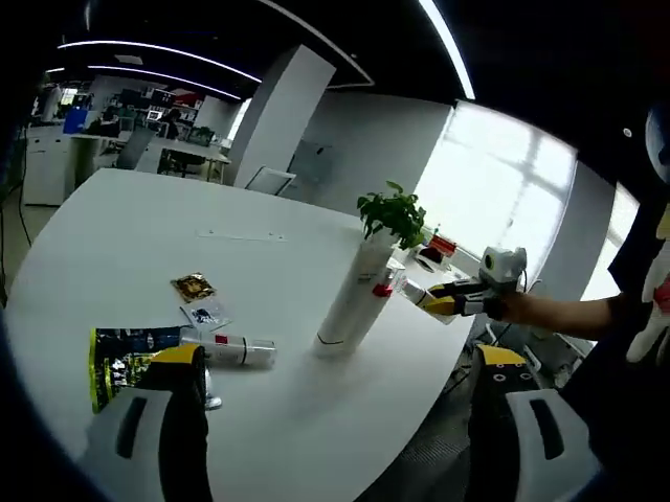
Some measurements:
<question>Let me know the depth of the spot at pixel [385, 122]. Roughly is fine.</question>
<answer>Approx. 9 ft.</answer>
<question>depth of the spot at pixel [250, 222]
Roughly is fine.</question>
<answer>Approx. 2 ft.</answer>
<question>When you look at this photo, can you tell me which of the two, the spot at pixel [254, 362] or the spot at pixel [510, 247], is positioned farther away from the camera that took it?</question>
<answer>The spot at pixel [510, 247].</answer>
<question>In this photo, does the spot at pixel [353, 281] lie less than 1 ft from the point the shot was taken from?</question>
<answer>Yes.</answer>
<question>Can you tell how far the spot at pixel [433, 132] is from the camera? Roughly is fine.</question>
<answer>Approx. 8 ft.</answer>
<question>Please tell me the depth of the spot at pixel [479, 100] as seen from the camera. Roughly is fine.</question>
<answer>Approx. 6 ft.</answer>
<question>From the spot at pixel [254, 362], how far is the spot at pixel [510, 247]? Roughly is fine.</question>
<answer>Approx. 8 ft.</answer>
<question>what's the real distance the spot at pixel [250, 222] to the spot at pixel [385, 122]
Roughly is fine.</question>
<answer>Approx. 9 ft.</answer>
